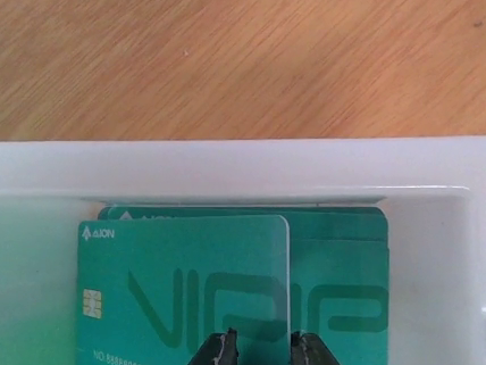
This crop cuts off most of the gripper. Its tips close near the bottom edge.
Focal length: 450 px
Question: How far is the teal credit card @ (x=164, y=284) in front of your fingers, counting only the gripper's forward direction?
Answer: Estimated 2.0cm.

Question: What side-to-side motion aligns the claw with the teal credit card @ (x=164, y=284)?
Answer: Just about 2.5cm left.

